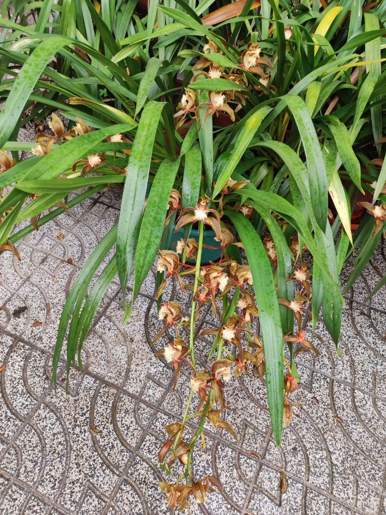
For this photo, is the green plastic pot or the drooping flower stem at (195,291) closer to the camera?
the drooping flower stem

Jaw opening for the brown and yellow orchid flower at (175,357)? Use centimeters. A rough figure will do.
around 7 centimeters

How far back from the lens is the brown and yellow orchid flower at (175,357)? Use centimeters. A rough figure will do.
around 90 centimeters

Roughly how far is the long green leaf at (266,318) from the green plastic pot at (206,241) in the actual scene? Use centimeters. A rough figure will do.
around 49 centimeters

